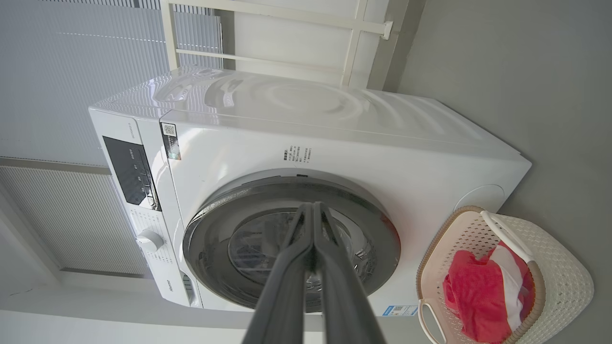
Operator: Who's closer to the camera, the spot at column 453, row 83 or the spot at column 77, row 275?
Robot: The spot at column 453, row 83
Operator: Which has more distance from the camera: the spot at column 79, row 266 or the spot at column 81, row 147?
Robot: The spot at column 79, row 266
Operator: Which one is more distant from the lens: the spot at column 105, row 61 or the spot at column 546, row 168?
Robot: The spot at column 105, row 61
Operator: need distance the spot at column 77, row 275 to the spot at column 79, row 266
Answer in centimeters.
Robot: 8 cm
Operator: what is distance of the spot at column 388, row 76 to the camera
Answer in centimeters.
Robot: 121 cm
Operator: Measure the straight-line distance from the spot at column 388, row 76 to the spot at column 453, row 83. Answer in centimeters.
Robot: 50 cm
